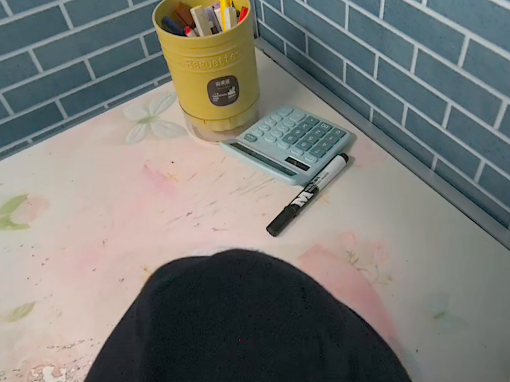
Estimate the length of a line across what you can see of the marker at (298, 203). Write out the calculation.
Real size ≈ 14.3 cm
Edge pixels: (269, 233), (346, 155)
Apparent size = √((346 - 269)² + (233 - 155)²) = 110 px
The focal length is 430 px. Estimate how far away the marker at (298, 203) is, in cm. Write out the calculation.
Depth = focal length × real size / apparent size = 430 × 14.3 / 110 = 55.9 cm
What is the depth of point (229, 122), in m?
0.583
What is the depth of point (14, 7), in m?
0.576
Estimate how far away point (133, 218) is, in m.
0.540
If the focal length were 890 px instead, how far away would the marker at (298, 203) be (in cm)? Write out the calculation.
Depth = focal length × real size / apparent size = 890 × 14.3 / 110 = 115.7 cm
